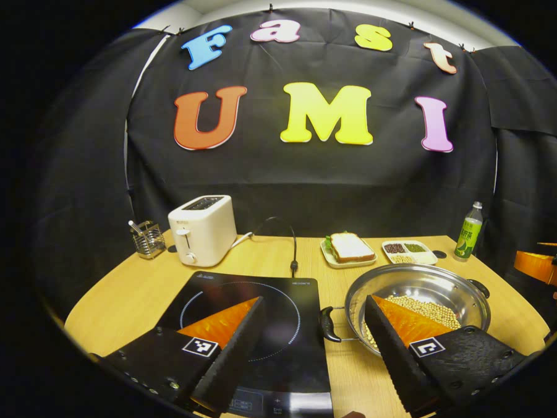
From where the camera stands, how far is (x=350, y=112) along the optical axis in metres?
0.617

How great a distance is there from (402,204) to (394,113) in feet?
1.344

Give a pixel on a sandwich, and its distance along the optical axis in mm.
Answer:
(350, 247), 480 mm

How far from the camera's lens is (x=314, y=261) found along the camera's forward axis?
1.615 feet

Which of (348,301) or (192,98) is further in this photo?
(192,98)

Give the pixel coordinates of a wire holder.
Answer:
(148, 239)

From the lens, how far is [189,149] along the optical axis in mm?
696

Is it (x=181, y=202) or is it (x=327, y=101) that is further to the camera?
(x=181, y=202)

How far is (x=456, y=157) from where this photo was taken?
0.526 meters

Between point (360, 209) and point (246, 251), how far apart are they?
434mm

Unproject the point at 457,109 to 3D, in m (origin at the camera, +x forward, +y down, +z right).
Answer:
(0.474, -0.515, 0.722)

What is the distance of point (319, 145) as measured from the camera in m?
0.661

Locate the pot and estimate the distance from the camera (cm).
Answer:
(421, 302), 25.4 cm

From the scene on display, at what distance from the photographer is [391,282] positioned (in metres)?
0.307

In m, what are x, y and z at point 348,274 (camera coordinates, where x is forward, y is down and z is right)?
(0.416, 0.176, 0.160)

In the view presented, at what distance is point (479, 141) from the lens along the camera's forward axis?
466mm

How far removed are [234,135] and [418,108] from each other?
731 mm

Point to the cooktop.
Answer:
[254, 336]

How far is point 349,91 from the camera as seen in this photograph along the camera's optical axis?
0.591m

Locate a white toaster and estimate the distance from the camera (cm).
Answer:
(202, 229), 43.9 cm

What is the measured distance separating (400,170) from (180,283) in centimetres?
79.7
